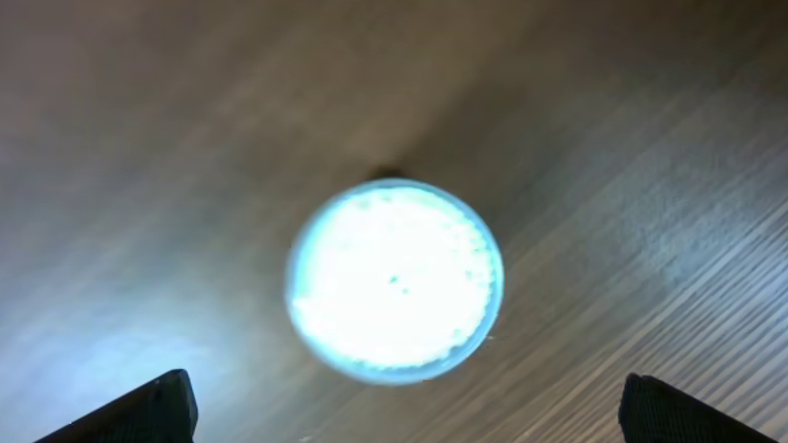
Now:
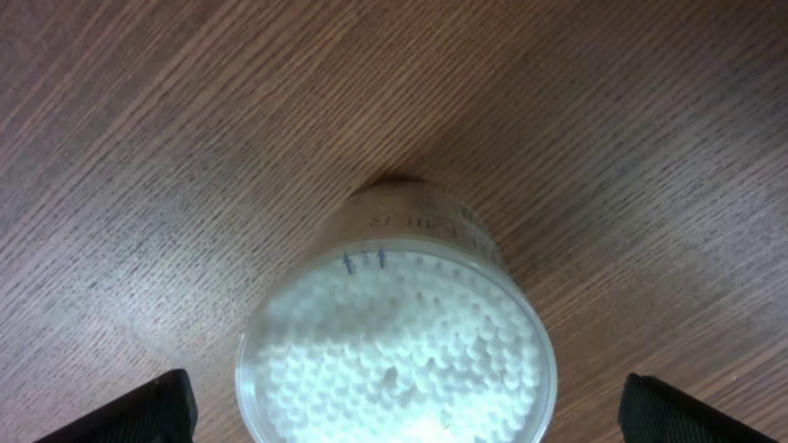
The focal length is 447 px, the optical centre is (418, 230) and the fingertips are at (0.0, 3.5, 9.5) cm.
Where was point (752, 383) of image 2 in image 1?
[674, 324]
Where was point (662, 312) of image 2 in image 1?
[595, 268]
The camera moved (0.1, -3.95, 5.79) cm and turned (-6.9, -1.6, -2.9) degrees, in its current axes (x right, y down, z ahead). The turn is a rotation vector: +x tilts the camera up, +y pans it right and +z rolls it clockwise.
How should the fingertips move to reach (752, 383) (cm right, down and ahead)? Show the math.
Same point in image 1: (674, 324)
Lens distortion: small
Without the rotation = (674, 324) rotated by (6.9, 1.6, 2.9) degrees = (682, 283)
Disparity in y = 283 - 383 = -100 px
Pixels from centre = 283 - 230 = 53 px
Depth = (focal length · move down - pixels from centre · move ahead) / disparity = (447 · (-3.95) - 53 · 5.79) / (-100) = (-1765.65 - 306.87) / (-100) = -2072.52 / (-100) = 20.7 cm
Right of the camera ≈ 15.7 cm
Down from the camera ≈ 7.2 cm
From the fingertips = (right, down, depth) - fingertips = (15.7, 7.2, 20.7) - (0.0, 3.5, 9.5) = (15.7, 3.7, 11.2) cm
If I closed now, would that point be between the fingertips? no
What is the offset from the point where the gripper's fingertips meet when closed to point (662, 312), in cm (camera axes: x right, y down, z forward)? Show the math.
Same point in image 1: (595, 268)
Lens distortion: small
Without the rotation = (595, 268) rotated by (6.9, 1.6, 2.9) degrees = (608, 224)
Disparity in y = 224 - 312 = -88 px
Pixels from centre = 224 - 230 = -6 px
Depth = (focal length · move down - pixels from centre · move ahead) / disparity = (447 · (-3.95) - (-6) · 5.79) / (-88) = (-1765.65 - (-34.74)) / (-88) = -1730.91 / (-88) = 19.7 cm
Right of the camera = (x - centre x) · depth / focal length = (662 - 418) · 19.7 / 447 = 10.8 cm
Down from the camera = (y - centre y) · depth / focal length = (312 - 230) · 19.7 / 447 = 3.6 cm
From the fingertips = (right, down, depth) - fingertips = (10.8, 3.6, 19.7) - (0.0, 3.5, 9.5) = (10.8, 0.1, 10.2) cm
If I closed now, would that point be between the fingertips? no
